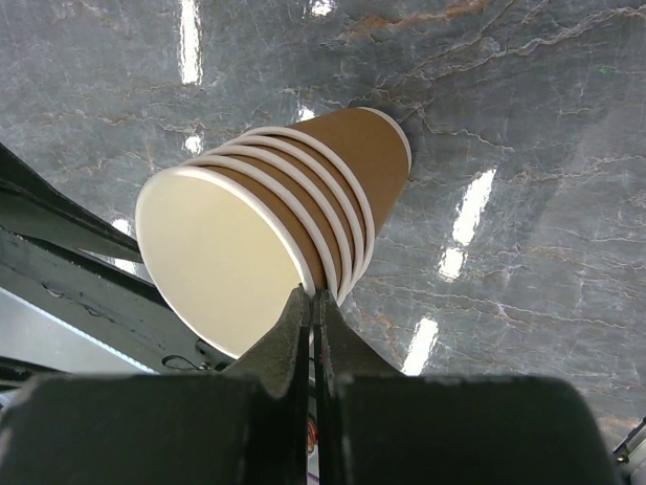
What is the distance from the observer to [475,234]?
26.1 centimetres

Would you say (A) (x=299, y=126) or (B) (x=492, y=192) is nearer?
(A) (x=299, y=126)

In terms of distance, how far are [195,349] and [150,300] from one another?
7.3cm

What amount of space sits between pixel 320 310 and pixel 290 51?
0.647 ft

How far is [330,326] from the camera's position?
10.7 centimetres

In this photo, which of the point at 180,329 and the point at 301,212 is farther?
the point at 180,329

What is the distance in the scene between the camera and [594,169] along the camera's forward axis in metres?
0.218

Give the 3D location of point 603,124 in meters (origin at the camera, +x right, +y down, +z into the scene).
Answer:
(0.143, -0.060, 0.208)

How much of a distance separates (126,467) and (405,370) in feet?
1.082

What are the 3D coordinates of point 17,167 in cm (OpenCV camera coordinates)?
(-11.4, -2.8, 14.9)

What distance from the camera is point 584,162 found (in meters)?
0.219

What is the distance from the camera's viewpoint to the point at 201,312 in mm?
186

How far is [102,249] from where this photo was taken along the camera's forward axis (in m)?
0.179

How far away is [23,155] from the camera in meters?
0.426

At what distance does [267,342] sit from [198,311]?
10.0cm

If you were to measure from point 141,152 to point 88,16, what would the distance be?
10.7cm

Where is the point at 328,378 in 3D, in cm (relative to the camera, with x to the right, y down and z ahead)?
(0.1, 2.4, 7.3)

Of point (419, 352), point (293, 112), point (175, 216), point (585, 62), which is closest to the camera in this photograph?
point (175, 216)

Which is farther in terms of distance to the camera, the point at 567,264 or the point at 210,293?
the point at 567,264

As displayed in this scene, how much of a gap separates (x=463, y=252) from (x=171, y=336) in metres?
0.337

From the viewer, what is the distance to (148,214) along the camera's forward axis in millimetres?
164

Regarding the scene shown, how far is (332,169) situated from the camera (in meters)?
0.166

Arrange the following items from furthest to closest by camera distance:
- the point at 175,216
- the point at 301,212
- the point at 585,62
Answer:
1. the point at 585,62
2. the point at 175,216
3. the point at 301,212
